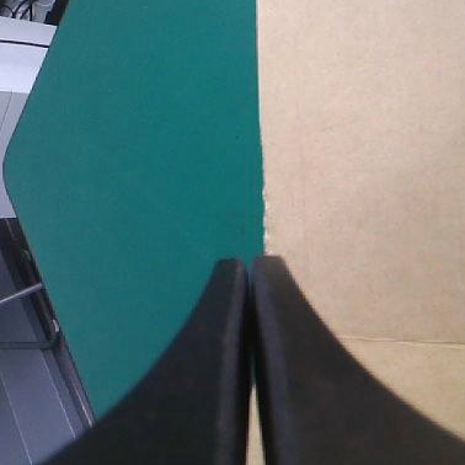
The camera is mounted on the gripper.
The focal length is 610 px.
### quick check: the teal-green cover at pixel (135, 160) left or right of the tool tip
Left

### Determine if the end effector, advanced 20 centimeters along its pointing direction, would still be short of the teal-green cover at pixel (135, 160).
Yes

